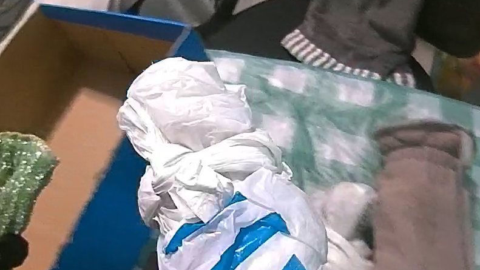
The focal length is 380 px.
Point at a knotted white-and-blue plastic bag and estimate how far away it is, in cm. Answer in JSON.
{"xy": [244, 239], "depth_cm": 8.9}
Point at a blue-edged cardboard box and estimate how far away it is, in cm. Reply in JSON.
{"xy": [59, 81], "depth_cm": 42.6}
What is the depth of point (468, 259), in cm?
23.2
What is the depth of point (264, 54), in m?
0.657
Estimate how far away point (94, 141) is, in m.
0.394
